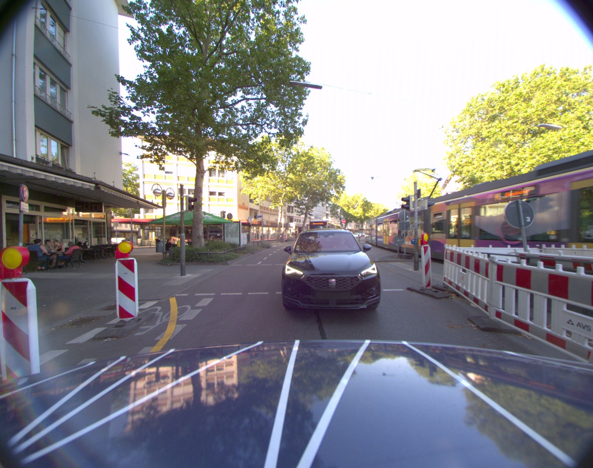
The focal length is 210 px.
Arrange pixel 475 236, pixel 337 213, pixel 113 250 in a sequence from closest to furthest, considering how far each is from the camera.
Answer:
pixel 475 236
pixel 113 250
pixel 337 213

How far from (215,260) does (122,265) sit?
16.5ft

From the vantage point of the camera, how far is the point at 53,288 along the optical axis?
252 inches

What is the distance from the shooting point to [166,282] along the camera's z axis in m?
7.26

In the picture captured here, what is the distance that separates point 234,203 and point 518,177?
101 feet

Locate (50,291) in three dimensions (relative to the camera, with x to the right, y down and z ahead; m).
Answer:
(-7.19, 1.62, 6.07)

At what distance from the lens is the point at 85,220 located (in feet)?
42.0

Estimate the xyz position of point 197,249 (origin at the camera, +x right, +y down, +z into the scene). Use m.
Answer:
(-5.12, 0.66, 10.61)

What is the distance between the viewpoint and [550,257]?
4.86 meters

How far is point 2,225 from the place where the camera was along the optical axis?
26.2 feet

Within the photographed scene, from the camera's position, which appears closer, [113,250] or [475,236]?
[475,236]

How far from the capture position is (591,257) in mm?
4083

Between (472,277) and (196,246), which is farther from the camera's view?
(196,246)

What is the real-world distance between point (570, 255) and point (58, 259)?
1704cm

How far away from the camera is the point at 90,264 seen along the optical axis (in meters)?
11.0

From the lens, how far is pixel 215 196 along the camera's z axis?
103 ft

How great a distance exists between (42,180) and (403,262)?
14.3 m

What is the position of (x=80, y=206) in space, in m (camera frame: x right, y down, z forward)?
(-12.19, -1.65, 11.67)

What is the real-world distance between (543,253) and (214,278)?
9.77 metres

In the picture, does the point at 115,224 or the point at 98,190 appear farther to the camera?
the point at 115,224

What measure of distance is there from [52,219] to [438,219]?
61.9ft

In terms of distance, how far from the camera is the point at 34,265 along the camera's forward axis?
7.95 metres

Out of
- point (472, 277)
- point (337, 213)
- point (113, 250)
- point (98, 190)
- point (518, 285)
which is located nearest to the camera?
point (518, 285)
